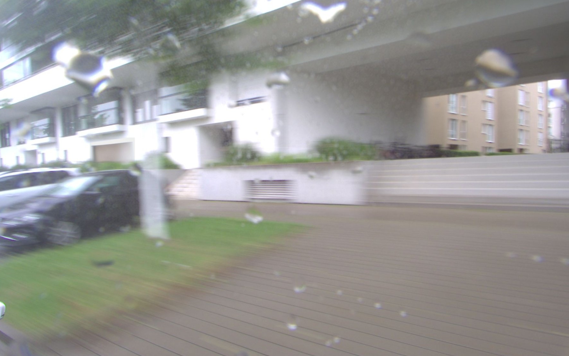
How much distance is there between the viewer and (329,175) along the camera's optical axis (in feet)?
32.9

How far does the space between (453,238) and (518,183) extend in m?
4.35

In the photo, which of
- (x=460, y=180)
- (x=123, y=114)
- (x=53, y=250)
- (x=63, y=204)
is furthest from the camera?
(x=123, y=114)

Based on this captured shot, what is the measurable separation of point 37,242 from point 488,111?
48.9 metres

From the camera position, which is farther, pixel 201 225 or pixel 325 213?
pixel 325 213

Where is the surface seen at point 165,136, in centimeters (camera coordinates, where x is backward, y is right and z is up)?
(-1816, -693, 228)

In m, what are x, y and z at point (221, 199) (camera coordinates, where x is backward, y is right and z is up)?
(-12.53, -2.51, -0.83)

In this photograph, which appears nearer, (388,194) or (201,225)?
(201,225)

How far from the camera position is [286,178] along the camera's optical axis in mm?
10882

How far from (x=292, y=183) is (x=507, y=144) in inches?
2022

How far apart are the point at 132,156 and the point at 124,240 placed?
1533 cm

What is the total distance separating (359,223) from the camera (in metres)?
6.97

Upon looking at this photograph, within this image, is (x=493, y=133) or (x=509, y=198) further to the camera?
(x=493, y=133)

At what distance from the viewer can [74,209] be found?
6.51m

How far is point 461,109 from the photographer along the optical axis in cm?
3756

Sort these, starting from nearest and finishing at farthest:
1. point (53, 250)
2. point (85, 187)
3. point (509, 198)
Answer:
point (53, 250), point (85, 187), point (509, 198)

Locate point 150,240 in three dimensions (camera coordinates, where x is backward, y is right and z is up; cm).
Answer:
(-557, -239, -107)

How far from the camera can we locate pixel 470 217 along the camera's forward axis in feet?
23.6

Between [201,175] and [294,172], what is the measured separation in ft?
14.6

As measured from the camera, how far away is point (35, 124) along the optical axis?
27407 mm

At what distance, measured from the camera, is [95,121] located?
23071 millimetres

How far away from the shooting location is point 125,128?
65.7 ft

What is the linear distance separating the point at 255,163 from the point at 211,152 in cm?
622
